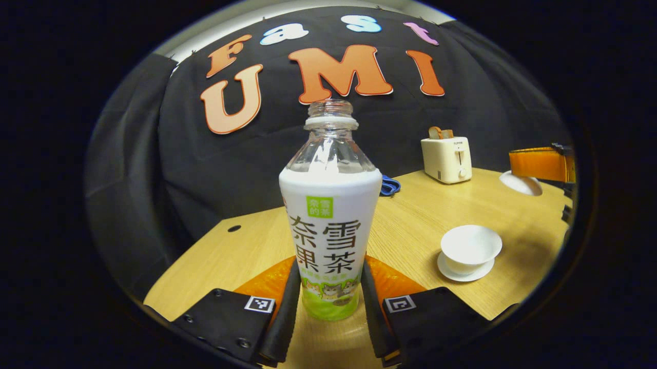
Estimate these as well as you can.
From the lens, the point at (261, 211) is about 0.606 m away.
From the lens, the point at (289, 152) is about 0.541 m away.
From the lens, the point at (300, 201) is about 0.073 m away.
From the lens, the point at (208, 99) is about 0.408 m away.
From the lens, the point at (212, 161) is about 0.500 m away.
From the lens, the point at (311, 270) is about 0.091 m away.
